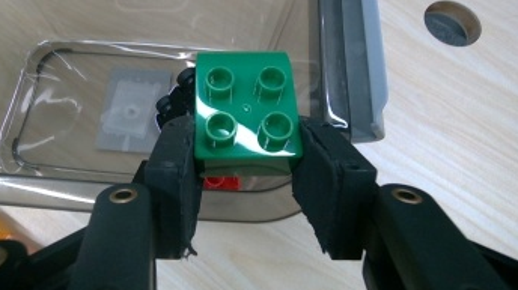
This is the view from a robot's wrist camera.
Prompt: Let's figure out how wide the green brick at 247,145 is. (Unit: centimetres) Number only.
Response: 3.0

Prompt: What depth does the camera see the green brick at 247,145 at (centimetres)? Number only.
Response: 9.3

